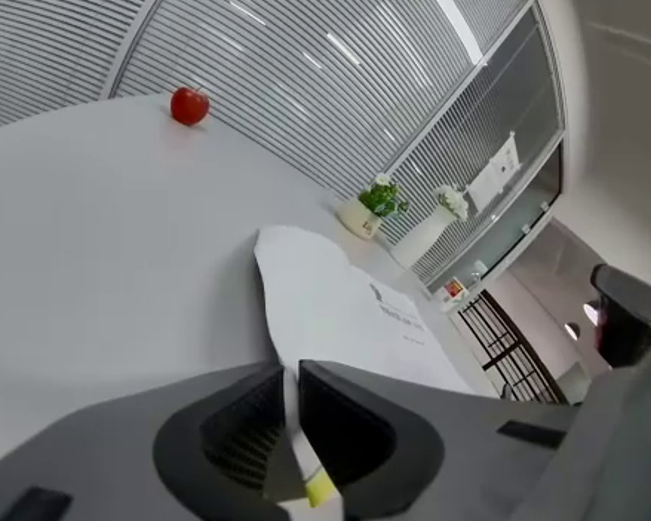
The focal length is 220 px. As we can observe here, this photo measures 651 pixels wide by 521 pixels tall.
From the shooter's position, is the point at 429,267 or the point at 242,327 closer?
the point at 242,327

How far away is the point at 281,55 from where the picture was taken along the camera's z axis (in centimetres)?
56.7

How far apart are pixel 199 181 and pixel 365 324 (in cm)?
27.1

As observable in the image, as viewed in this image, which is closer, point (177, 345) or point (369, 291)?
point (177, 345)

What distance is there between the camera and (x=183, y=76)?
49.6cm

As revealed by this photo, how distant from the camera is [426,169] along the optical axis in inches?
42.31

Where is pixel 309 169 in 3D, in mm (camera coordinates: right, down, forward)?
(-62, -380, 893)

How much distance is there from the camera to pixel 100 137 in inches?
6.28

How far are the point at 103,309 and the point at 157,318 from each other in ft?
0.10

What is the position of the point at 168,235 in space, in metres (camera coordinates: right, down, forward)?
(-0.128, -0.020, 0.155)

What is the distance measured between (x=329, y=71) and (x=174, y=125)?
0.61 m

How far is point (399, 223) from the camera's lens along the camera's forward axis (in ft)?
4.14

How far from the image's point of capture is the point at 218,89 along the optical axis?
57.1cm

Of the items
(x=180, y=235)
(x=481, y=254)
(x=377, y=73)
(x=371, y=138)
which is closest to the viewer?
(x=180, y=235)

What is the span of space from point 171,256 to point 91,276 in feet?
0.20

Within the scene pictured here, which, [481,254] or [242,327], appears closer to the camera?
[242,327]

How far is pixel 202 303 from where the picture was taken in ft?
0.46

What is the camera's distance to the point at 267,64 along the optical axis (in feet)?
1.88

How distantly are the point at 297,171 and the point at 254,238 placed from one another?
65.2cm

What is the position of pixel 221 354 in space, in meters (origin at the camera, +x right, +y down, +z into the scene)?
(-0.063, 0.059, 0.124)

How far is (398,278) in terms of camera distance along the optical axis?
59.1 centimetres

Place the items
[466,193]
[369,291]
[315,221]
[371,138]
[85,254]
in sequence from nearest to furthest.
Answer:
[85,254] < [369,291] < [315,221] < [371,138] < [466,193]

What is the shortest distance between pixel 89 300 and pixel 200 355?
0.07 meters
